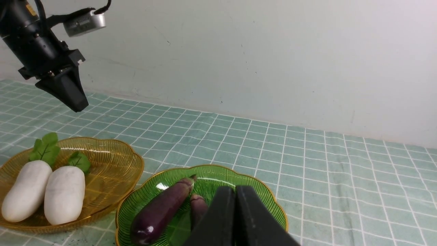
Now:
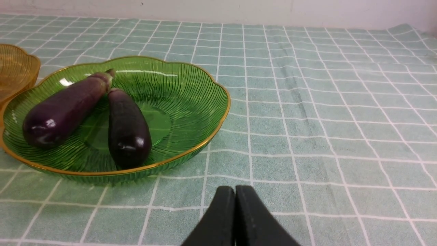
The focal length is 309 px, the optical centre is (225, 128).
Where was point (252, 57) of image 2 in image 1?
[310, 168]
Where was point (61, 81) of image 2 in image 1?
[158, 184]
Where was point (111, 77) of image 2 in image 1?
[194, 182]
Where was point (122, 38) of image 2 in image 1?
[203, 134]
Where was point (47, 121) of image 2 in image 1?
[148, 228]
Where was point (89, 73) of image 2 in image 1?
[178, 178]
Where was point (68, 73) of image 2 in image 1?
[163, 176]
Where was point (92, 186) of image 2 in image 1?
out of view
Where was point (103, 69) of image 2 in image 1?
[188, 174]
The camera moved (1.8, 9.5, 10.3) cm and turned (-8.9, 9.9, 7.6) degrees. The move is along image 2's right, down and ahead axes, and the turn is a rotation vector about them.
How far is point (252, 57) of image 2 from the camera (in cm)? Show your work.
In image 1: (310, 168)
Lens distortion: small
Without the rotation = (310, 168) rotated by (8.9, -9.9, -7.6) degrees = (256, 112)
Shift in y = 112 - 57 = 55 px
Pixels from centre = 112 - 128 = -16 px
Depth = (focal length * move down - pixels from centre * move ahead) / shift = (309 * 9.5 - (-16) * 10.3) / 55 = (2935.5 - (-164.8)) / 55 = 3100.3 / 55 = 56.4 cm
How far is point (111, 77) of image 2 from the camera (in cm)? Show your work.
In image 1: (194, 182)
Lens distortion: small
Without the rotation = (194, 182) rotated by (8.9, -9.9, -7.6) degrees = (144, 142)
Shift in y = 142 - 77 = 65 px
Pixels from centre = 142 - 128 = 14 px
Depth = (focal length * move down - pixels from centre * move ahead) / shift = (309 * 9.5 - 14 * 10.3) / 65 = (2935.5 - 144.2) / 65 = 2791.3 / 65 = 42.9 cm
